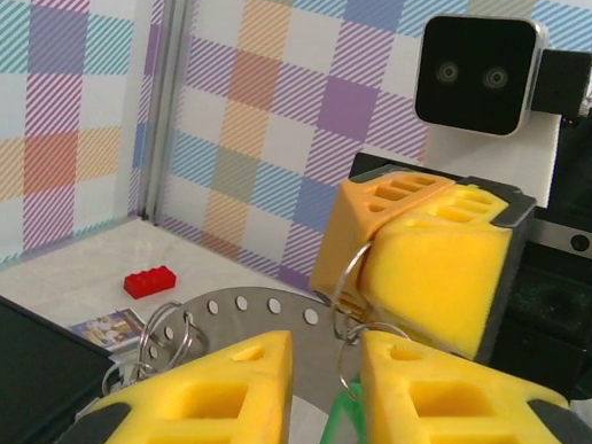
[request] Check the distance from my fingertips to the black case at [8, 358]. Measure in metres. Number only.
[reply] 0.423
